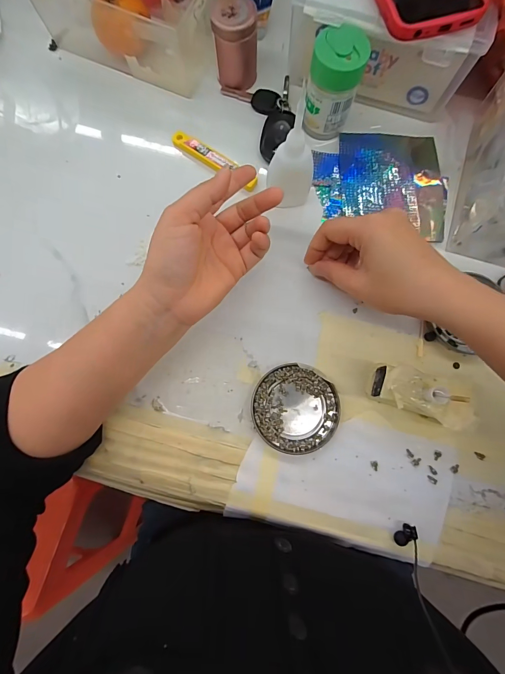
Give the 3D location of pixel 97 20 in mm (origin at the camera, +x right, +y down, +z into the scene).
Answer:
(-157, -320, 328)

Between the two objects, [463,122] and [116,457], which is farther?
[463,122]

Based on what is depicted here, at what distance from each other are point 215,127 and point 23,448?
1.224 feet

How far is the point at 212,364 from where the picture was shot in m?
0.312

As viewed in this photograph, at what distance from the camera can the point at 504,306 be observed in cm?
22.8

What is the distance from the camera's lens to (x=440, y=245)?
336 mm

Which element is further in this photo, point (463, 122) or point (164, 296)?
point (463, 122)

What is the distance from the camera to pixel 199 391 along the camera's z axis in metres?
0.309

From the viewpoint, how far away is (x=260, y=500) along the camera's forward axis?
11.35 inches

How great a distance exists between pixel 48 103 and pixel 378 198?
47.6 cm

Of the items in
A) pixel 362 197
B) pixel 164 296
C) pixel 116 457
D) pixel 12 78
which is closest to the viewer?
pixel 164 296

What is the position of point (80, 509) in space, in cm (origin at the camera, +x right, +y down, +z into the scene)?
(-31.7, 31.9, 59.9)

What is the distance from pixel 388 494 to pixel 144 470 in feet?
0.725

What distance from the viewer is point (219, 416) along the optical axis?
1.001 feet

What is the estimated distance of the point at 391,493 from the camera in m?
0.293

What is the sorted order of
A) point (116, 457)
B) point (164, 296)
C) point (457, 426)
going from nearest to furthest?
point (164, 296)
point (457, 426)
point (116, 457)

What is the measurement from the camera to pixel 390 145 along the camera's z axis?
35.3cm

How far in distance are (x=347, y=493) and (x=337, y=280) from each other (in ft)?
0.626

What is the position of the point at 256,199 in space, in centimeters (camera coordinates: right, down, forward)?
(0.3, -11.3, 26.6)

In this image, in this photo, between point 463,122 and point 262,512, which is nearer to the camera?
point 262,512

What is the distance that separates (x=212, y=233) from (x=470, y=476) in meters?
0.316

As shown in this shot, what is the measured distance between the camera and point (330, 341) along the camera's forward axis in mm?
315

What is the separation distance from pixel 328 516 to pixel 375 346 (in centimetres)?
16.1
